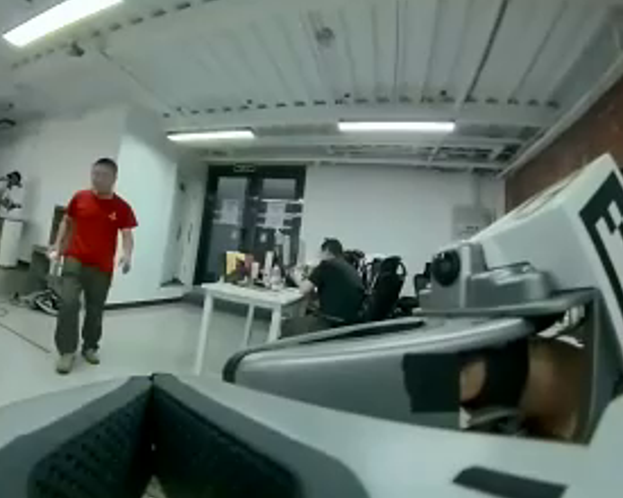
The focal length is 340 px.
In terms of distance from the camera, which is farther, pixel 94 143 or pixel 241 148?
pixel 241 148

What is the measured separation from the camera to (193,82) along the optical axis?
332.5 cm

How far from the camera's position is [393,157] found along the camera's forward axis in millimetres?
5252

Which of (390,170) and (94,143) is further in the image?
(390,170)

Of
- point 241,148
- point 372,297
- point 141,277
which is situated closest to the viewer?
point 372,297

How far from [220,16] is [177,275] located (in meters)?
4.409

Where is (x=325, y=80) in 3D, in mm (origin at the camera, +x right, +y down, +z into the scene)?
(232, -1685, 3407)

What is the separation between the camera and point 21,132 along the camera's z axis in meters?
3.720

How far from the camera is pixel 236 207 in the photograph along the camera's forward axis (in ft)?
18.712

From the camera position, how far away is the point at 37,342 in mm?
2050

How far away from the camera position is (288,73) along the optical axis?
3.254m

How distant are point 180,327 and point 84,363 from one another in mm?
1810

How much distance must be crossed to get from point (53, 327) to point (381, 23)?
12.696 ft

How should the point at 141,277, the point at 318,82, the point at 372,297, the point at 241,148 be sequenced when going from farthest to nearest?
1. the point at 241,148
2. the point at 141,277
3. the point at 318,82
4. the point at 372,297

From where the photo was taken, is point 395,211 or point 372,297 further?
point 395,211

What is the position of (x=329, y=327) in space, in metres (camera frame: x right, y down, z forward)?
(0.150, 0.582, 2.707)

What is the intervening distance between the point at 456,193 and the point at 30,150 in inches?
256.82

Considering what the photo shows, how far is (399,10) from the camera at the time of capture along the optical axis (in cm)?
233.4

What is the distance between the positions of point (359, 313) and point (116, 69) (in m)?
3.250

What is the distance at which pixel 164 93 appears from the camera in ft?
11.558

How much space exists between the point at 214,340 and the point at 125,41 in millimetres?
3116

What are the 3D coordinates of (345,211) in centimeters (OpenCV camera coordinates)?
(53.9, -57.6, 566.2)

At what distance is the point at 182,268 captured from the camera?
5565 millimetres
